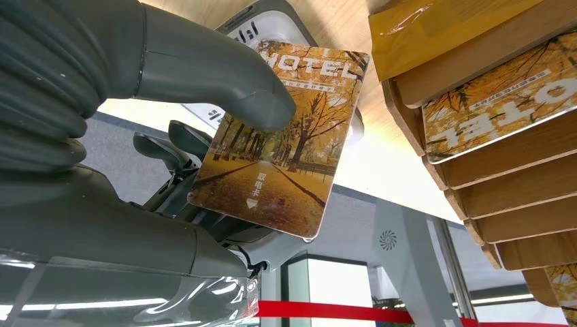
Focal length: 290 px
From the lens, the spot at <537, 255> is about 6.7 in away.
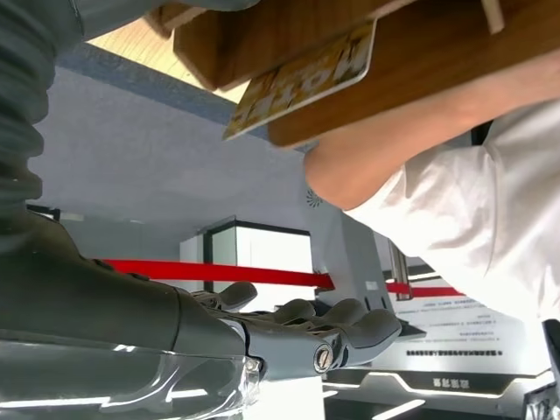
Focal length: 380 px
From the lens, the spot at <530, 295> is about 21.5 in away.
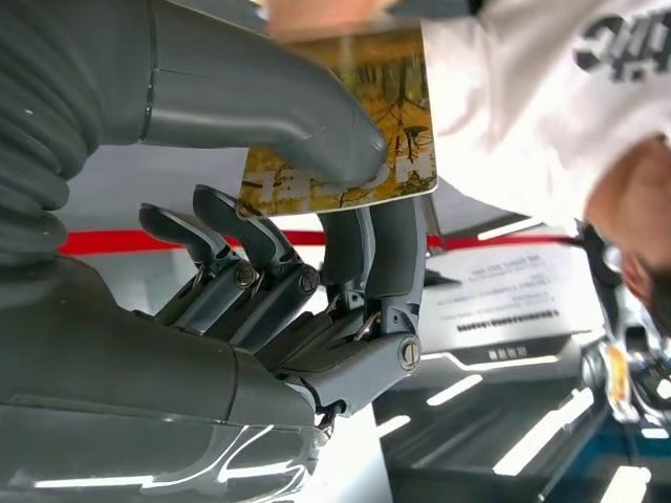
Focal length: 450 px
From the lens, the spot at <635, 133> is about 22.8 in away.
